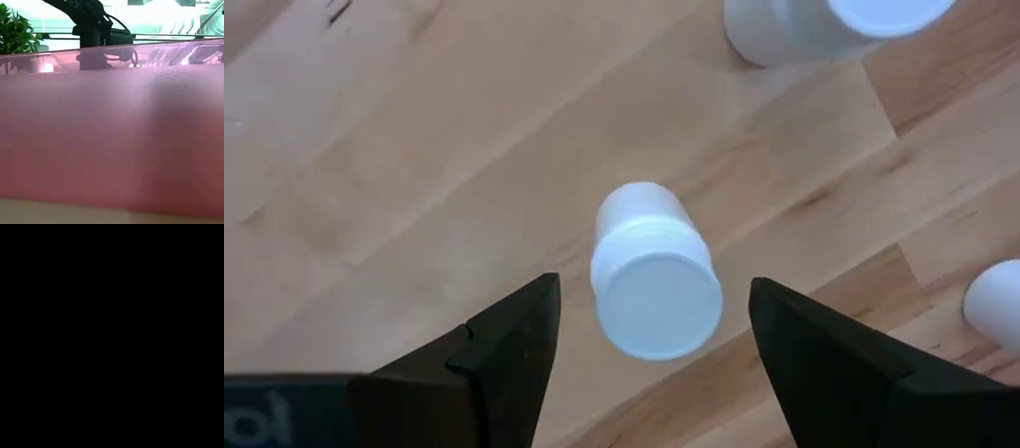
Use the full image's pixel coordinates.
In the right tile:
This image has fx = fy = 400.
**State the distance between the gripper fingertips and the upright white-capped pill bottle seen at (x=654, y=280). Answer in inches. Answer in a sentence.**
Distance from the claw tips to the upright white-capped pill bottle seen at (x=654, y=280) is estimated at 0.2 inches.

